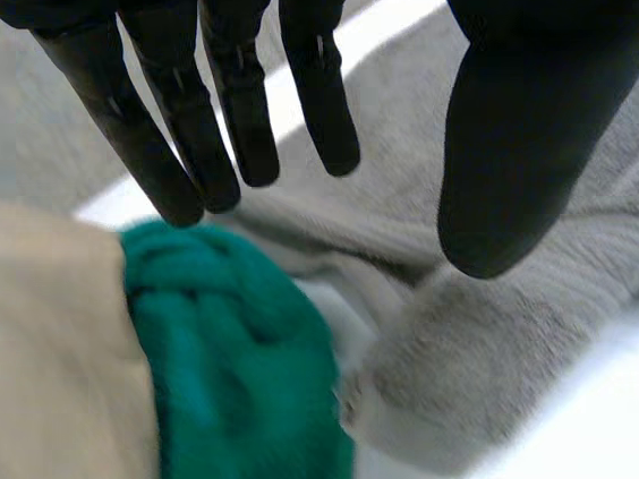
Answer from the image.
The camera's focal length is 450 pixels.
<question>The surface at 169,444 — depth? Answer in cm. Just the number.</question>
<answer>20.7</answer>
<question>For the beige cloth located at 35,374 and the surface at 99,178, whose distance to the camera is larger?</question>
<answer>surface at 99,178</answer>
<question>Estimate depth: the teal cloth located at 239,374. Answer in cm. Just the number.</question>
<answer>22.0</answer>
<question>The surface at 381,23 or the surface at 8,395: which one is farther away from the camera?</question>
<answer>surface at 381,23</answer>
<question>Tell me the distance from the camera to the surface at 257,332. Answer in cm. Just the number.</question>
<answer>24.0</answer>
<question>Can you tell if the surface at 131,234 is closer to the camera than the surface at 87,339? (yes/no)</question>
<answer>no</answer>
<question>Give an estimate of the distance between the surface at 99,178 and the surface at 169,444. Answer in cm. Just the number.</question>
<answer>44.5</answer>
